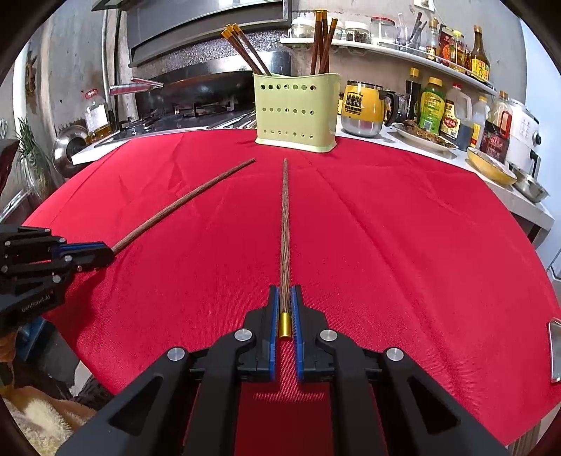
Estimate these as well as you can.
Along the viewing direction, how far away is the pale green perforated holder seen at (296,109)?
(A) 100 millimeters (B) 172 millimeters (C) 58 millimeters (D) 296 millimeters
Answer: D
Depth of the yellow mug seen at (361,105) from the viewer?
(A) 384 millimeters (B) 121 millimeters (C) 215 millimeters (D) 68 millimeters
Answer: A
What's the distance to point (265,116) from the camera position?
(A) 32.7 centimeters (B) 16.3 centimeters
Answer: A
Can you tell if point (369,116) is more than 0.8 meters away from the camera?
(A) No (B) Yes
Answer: A
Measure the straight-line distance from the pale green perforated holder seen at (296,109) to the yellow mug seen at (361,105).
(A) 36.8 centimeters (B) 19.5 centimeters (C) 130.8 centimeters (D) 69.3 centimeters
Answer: B
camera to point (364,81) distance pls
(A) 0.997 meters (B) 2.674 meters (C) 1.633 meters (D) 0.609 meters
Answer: D
